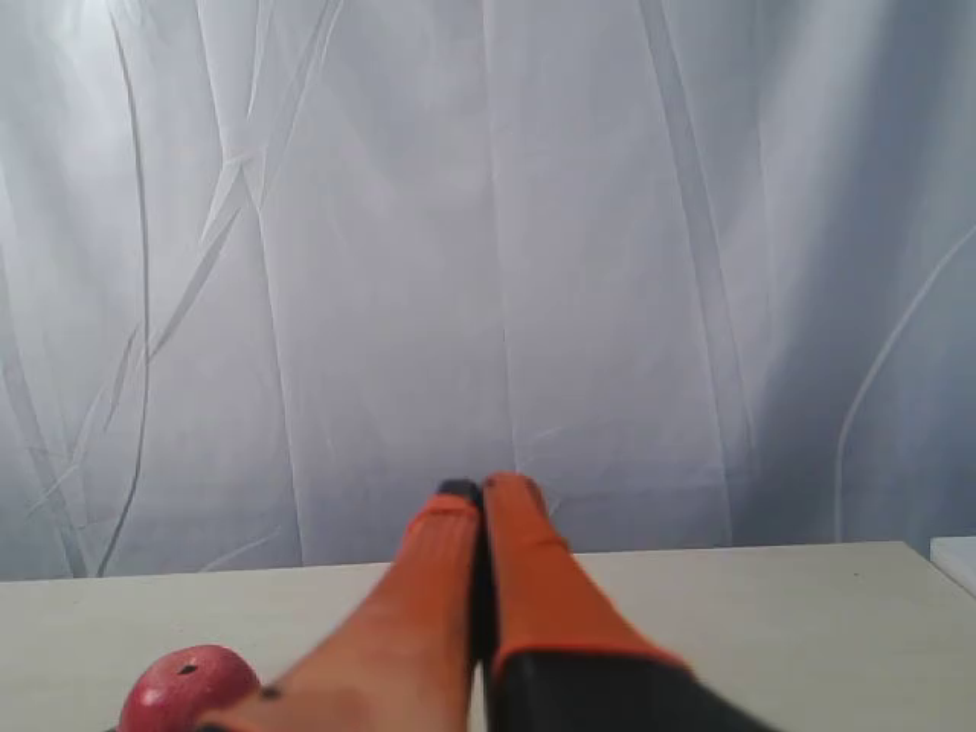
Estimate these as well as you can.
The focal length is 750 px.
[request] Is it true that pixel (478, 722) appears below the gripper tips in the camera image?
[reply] yes
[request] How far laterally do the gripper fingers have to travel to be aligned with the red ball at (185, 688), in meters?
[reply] 0.165 meters to the left
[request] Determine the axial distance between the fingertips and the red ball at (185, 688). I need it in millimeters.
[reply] 230 millimeters
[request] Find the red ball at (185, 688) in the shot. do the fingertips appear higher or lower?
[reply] higher
